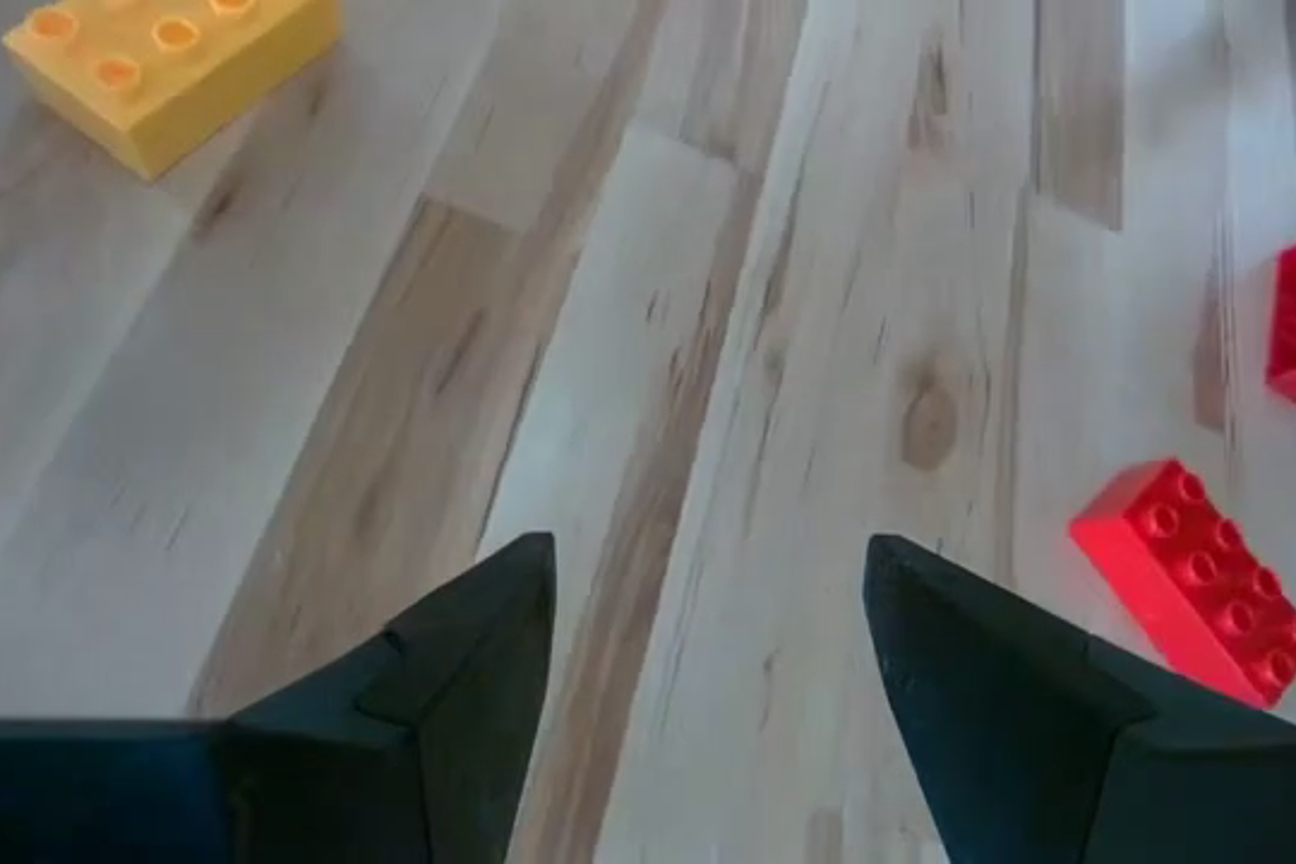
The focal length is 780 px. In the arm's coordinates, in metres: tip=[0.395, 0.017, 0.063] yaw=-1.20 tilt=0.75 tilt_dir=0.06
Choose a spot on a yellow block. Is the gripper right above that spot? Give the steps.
Yellow block: at (150, 68)
Spot straight below the gripper: (608, 635)
Gap right in the picture ≈ -0.110 m
Gap up in the picture ≈ 0.115 m
Picture right, in the arm's axes = (cos(yaw), sin(yaw)) = (cos(-1.20), sin(-1.20)) = (0.362, -0.932)
Picture up, in the arm's axes = (-sin(yaw), cos(yaw)) = (0.932, 0.362)
Move = gap right * picture right + gap up * picture up = -0.110 * (0.362, -0.932) + 0.115 * (0.932, 0.362) = (0.067, 0.144) m
Target = tip + move = (0.395, 0.017) + (0.067, 0.144) = (0.462, 0.161) m
Length of the move = sqrt(0.067^2 + 0.144^2) = 0.159 m
Lined up (within 0.02 m)? 0.159 >= 0.02, so no
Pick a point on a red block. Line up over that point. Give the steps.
Red block: at (1194, 586)
Spot straight below the gripper: (608, 635)
Gap right in the picture ≈ 0.155 m
Gap up in the picture ≈ 0.015 m
Picture right, in the arm's axes = (cos(yaw), sin(yaw)) = (cos(-1.20), sin(-1.20)) = (0.362, -0.932)
Picture up, in the arm's axes = (-sin(yaw), cos(yaw)) = (0.932, 0.362)
Move = gap right * picture right + gap up * picture up = 0.155 * (0.362, -0.932) + 0.015 * (0.932, 0.362) = (0.070, -0.139) m
Target = tip + move = (0.395, 0.017) + (0.070, -0.139) = (0.465, -0.122) m
Length of the move = sqrt(0.070^2 + (-0.139)^2) = 0.156 m
Lined up already (within 0.02 m)? 0.156 >= 0.02, so no
